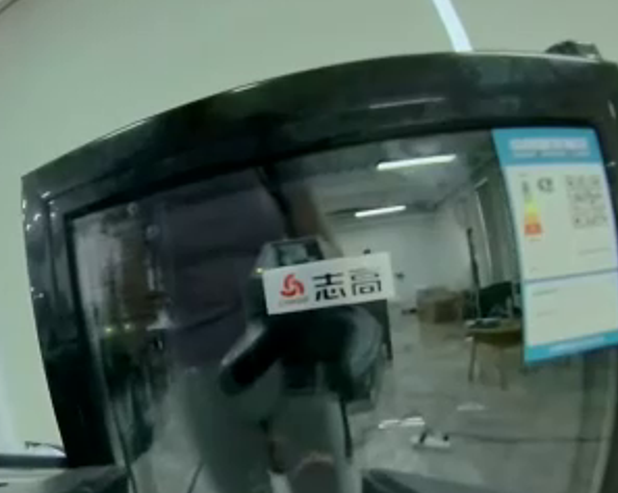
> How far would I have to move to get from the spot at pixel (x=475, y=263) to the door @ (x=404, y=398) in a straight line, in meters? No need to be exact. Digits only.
0.07
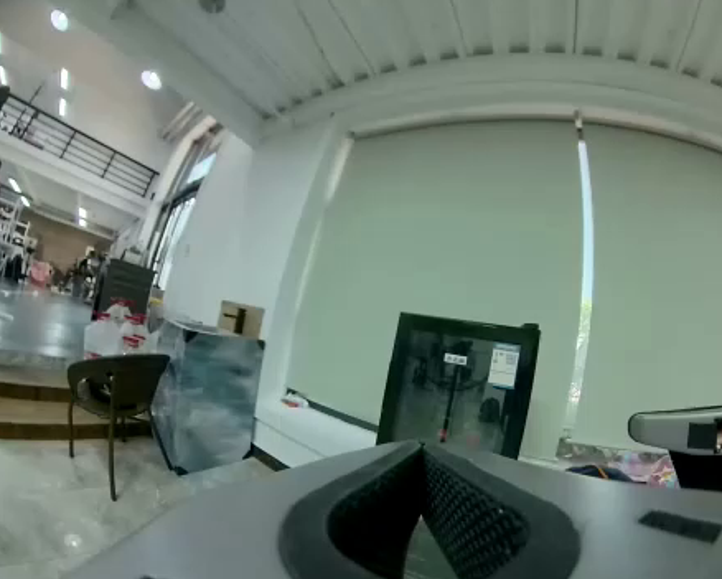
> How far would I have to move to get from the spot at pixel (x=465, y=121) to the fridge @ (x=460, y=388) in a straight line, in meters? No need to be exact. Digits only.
1.83
